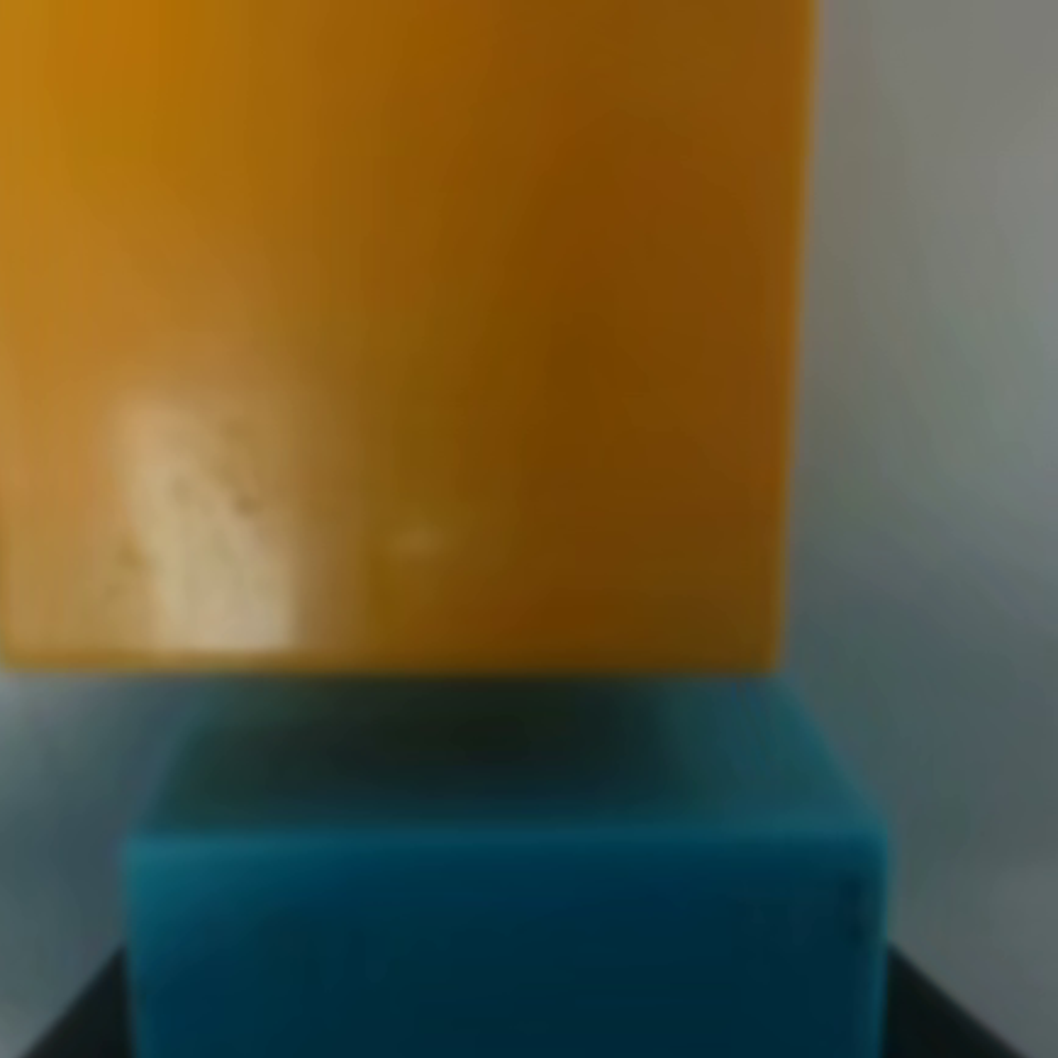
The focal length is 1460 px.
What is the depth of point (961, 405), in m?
0.112
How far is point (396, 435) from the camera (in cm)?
7.4
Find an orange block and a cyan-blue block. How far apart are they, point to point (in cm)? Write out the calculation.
Orange block: at (383, 327), depth ~ 7.3 cm
Cyan-blue block: at (508, 954), depth ~ 8.1 cm
Offset across the image ~ 3.4 cm
Depth offset = 8.1 - 7.3 = 0.8 cm
Straight-line distance = sqrt(offset across the image**2 + depth offset**2) = sqrt(3.4**2 + 0.8**2) = 3.5 cm
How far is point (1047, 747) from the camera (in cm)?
11.7
